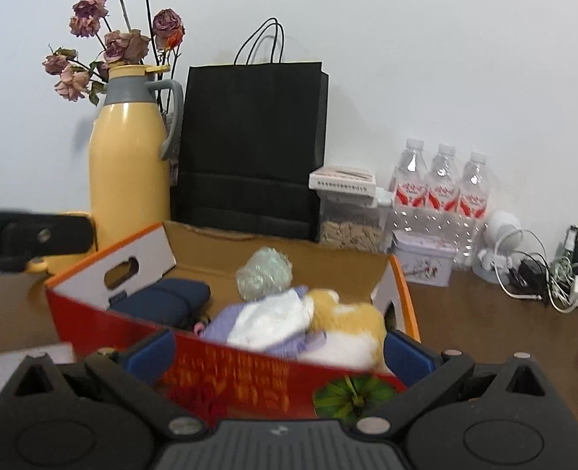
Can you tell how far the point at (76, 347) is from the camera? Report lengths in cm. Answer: approx. 25.0 centimeters
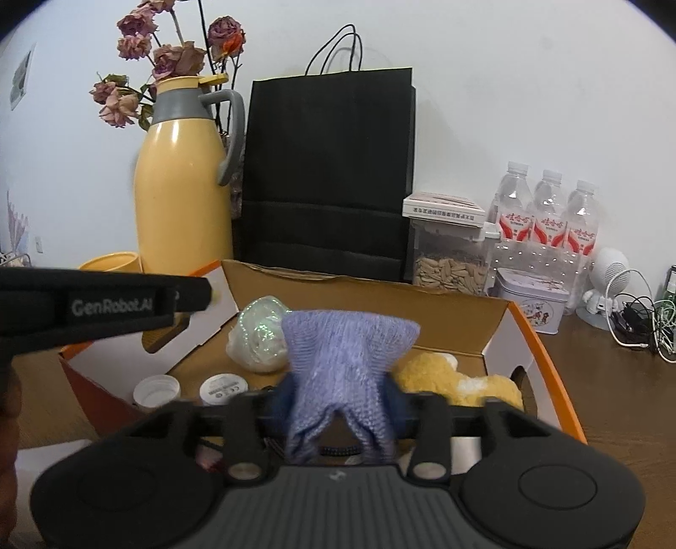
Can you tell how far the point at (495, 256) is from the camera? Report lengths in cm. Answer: approx. 43.3 centimeters
